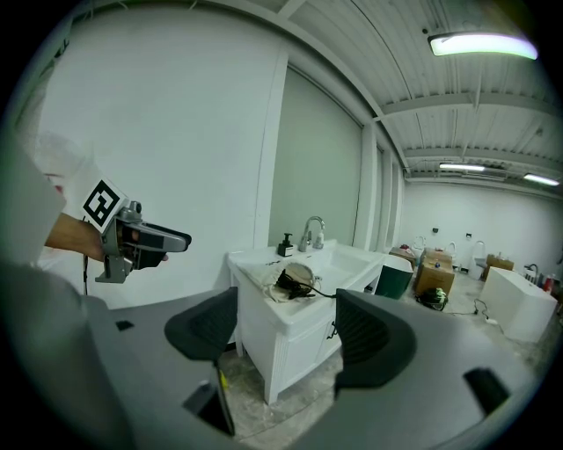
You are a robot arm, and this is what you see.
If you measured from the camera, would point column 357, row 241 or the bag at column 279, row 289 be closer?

bag at column 279, row 289

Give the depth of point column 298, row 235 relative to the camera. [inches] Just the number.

46.2

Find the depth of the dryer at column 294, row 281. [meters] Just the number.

0.439

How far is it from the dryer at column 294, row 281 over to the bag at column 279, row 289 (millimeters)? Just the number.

74

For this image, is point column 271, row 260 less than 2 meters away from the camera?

yes

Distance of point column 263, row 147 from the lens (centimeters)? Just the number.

72.1

